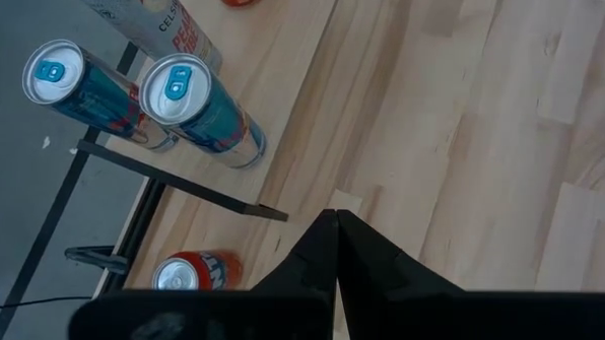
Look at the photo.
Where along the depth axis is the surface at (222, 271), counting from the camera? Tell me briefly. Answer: Roughly 394mm from the viewpoint.
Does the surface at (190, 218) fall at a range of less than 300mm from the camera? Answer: no
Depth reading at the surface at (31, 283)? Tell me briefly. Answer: About 1477mm.
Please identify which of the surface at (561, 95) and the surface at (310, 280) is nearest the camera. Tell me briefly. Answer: Should be the surface at (310, 280).
